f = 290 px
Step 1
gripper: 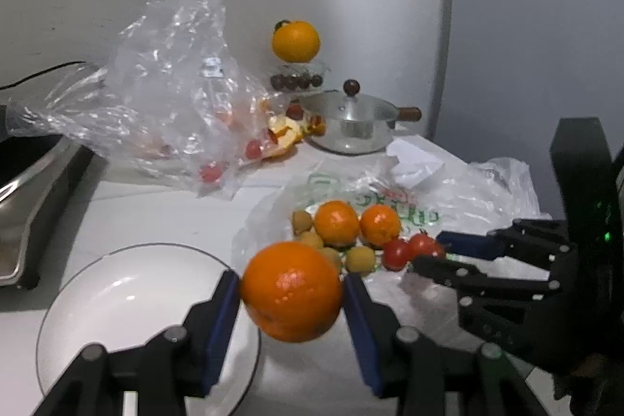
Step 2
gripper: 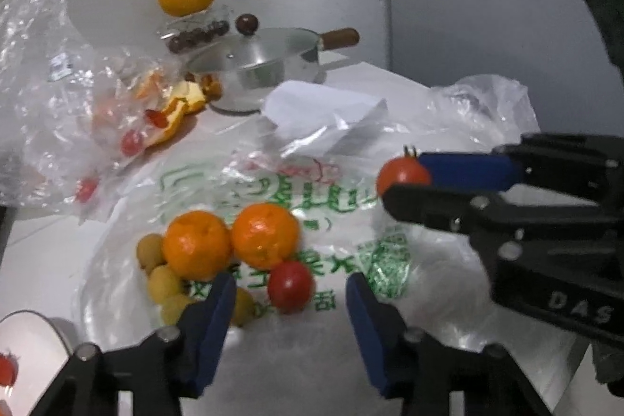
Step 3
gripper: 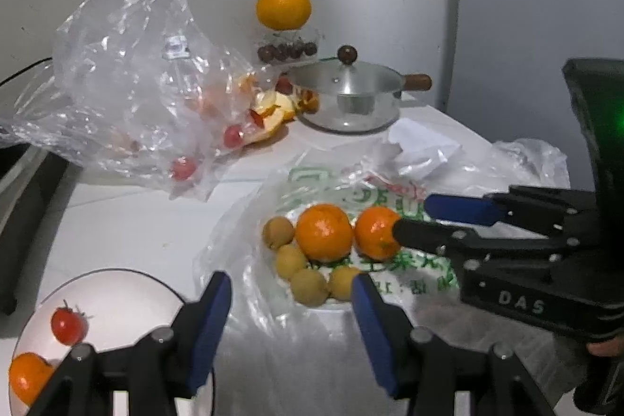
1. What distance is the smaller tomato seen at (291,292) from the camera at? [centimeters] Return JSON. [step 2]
{"estimate_cm": 14.7}
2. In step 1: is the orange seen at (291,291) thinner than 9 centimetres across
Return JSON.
{"estimate": true}
